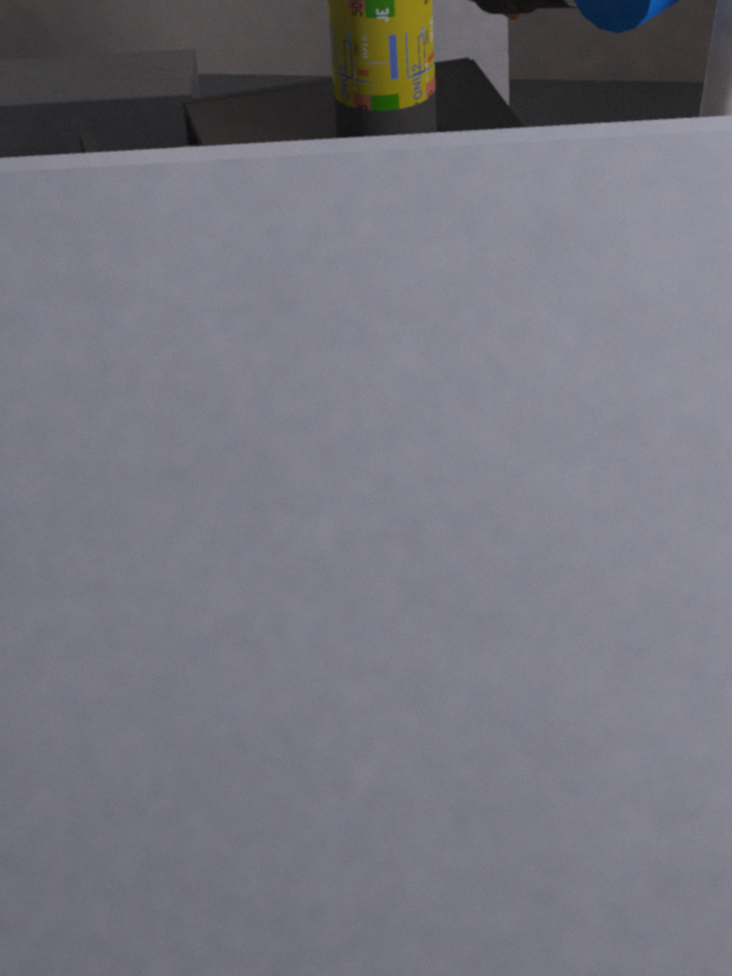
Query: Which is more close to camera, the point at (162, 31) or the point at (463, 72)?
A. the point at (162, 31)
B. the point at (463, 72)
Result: B
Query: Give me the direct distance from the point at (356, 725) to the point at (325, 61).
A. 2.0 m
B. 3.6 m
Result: B
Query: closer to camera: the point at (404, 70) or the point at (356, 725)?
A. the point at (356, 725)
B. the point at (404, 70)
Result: A
